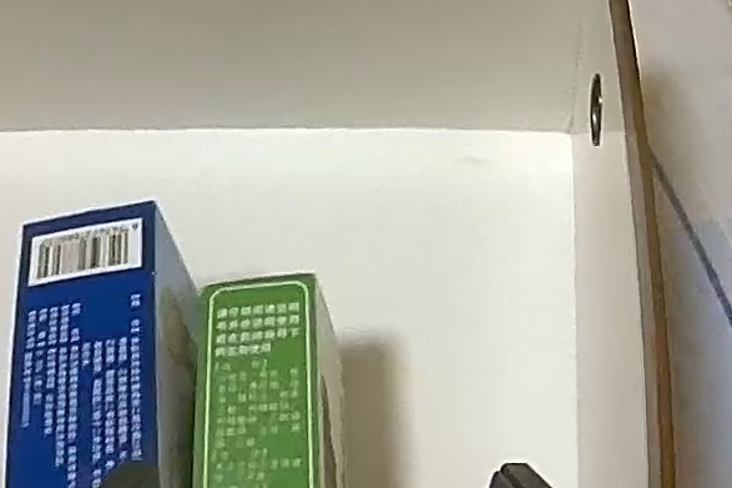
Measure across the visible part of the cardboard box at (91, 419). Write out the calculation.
True size ≈ 4.5 cm
Opposite edges: (9, 416), (191, 424)
Size in the image = √((191 - 9)² + (424 - 416)²) = 182 px
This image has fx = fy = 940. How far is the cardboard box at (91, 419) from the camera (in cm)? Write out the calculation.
Depth = focal length · true size / size in the image = 940 · 4.5 / 182 = 23.2 cm
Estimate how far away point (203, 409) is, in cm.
22.0
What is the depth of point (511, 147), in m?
0.321
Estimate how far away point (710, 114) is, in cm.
32.2
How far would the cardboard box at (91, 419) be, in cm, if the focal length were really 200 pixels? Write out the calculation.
Depth = focal length · true size / size in the image = 200 · 4.5 / 182 = 4.9 cm
